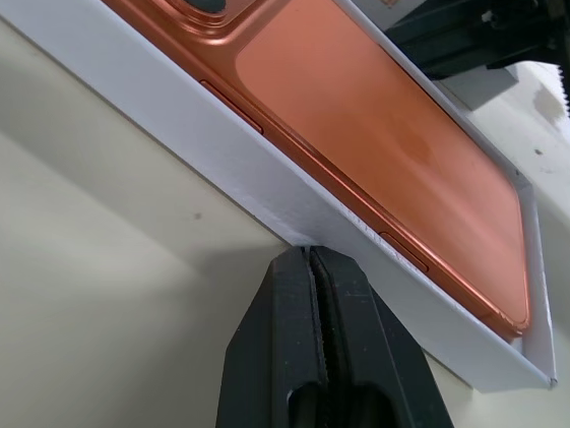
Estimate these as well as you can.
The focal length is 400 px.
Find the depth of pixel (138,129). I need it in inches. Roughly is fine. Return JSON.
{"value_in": 4}

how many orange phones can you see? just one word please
one

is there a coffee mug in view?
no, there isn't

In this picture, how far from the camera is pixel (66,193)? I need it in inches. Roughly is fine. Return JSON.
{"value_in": 3}

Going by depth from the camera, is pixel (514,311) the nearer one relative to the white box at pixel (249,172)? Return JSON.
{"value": false}

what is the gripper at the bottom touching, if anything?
looks like the side of the white box

